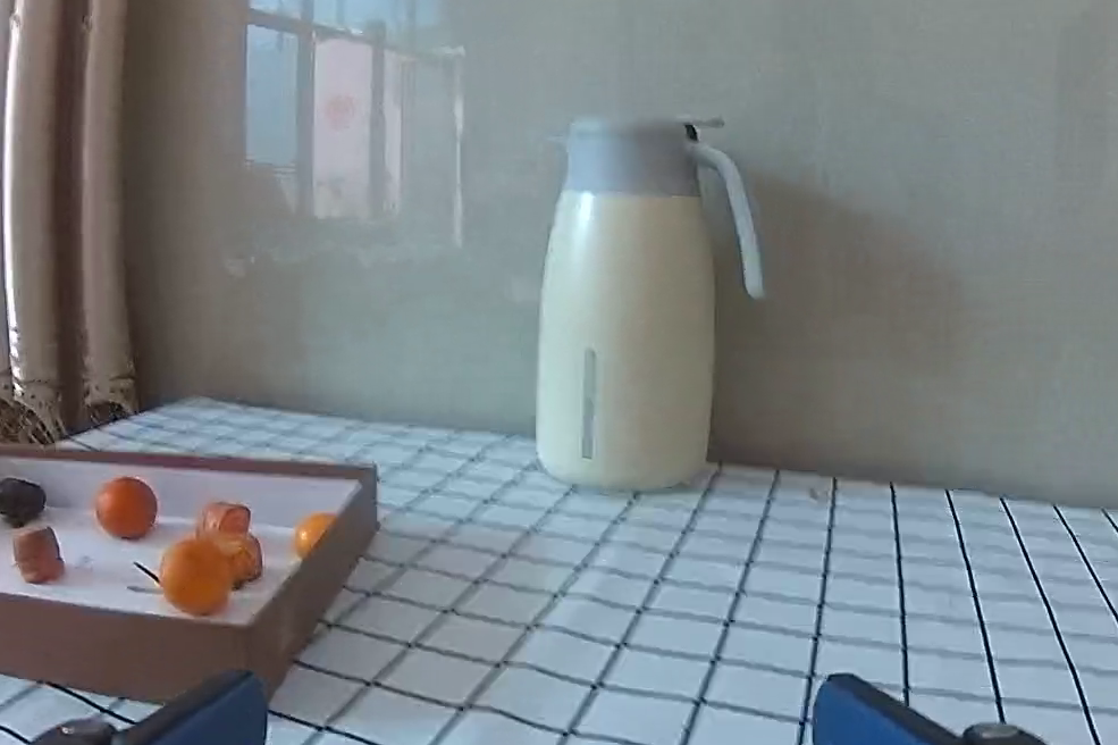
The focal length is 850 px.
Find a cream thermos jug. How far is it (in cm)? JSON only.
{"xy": [629, 268], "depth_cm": 58.1}
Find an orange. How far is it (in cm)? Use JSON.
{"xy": [194, 570], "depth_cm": 41.3}
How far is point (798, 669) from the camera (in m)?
0.394
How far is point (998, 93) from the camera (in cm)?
55.8
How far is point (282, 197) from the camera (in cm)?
81.2
